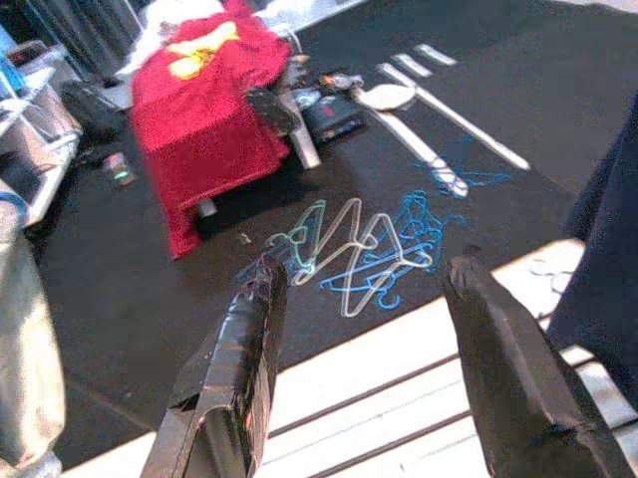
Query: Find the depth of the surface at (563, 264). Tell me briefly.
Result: Roughly 94cm from the viewpoint.
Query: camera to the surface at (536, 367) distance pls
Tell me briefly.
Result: 7cm, roughly.
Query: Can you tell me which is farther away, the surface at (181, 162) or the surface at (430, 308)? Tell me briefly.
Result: I think the surface at (181, 162).
